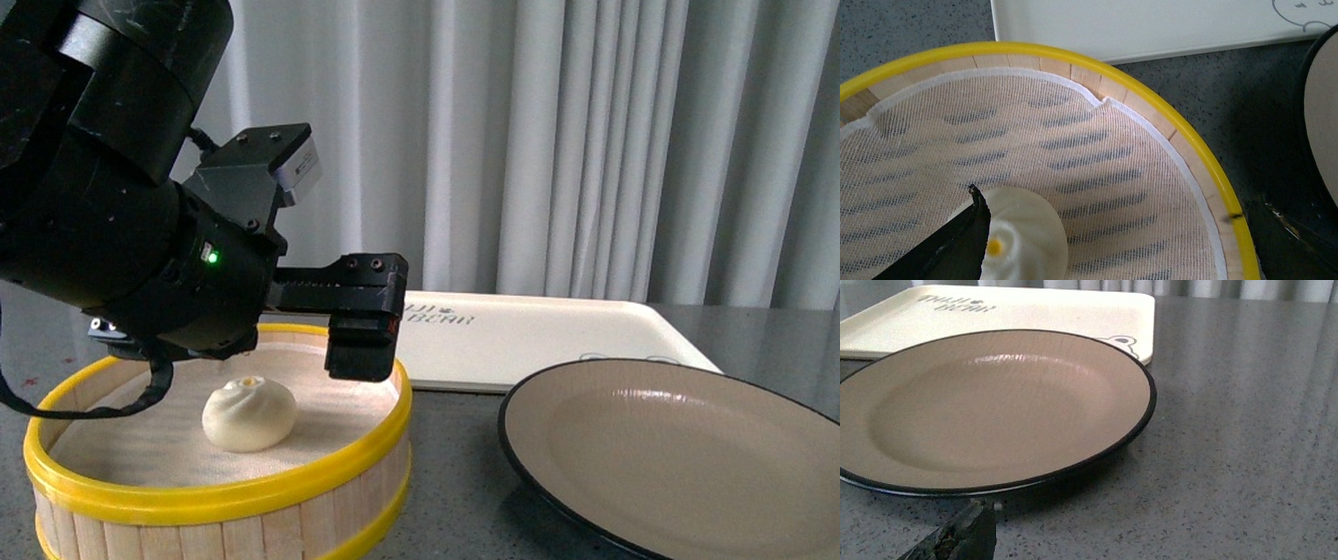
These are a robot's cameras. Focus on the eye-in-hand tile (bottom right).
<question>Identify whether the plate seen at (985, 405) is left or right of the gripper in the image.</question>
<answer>Left</answer>
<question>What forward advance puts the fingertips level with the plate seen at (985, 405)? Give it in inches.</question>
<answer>About 8.5 inches</answer>
